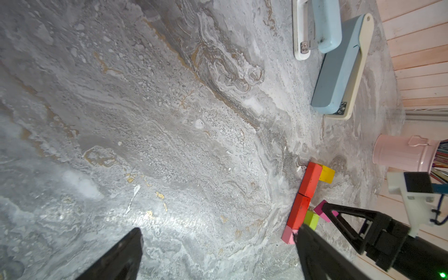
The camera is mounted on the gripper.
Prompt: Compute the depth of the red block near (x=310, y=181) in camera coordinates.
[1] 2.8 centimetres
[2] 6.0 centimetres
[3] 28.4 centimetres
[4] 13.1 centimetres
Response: 3

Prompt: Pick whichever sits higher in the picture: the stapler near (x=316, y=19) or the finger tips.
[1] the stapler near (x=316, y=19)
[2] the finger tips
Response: 1

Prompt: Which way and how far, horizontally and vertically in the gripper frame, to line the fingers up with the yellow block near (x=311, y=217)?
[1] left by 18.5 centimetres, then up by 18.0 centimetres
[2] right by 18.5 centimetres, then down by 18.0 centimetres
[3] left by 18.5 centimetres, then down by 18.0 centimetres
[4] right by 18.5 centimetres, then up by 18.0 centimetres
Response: 2

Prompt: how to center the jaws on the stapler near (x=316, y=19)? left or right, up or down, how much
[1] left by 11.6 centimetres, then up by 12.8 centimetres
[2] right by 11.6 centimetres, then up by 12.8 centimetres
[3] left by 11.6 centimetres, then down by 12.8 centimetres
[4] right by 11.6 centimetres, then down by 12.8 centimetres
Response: 2

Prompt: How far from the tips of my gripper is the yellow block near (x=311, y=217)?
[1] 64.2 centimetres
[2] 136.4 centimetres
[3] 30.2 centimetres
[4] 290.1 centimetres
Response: 3

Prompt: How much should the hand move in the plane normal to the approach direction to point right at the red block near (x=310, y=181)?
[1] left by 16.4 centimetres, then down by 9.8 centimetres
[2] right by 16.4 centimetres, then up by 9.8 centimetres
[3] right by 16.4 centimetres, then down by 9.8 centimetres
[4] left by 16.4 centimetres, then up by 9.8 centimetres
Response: 3

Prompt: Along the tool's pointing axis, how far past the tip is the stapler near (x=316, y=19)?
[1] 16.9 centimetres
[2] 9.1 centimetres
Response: 1

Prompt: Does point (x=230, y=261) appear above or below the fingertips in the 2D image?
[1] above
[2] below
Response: 2

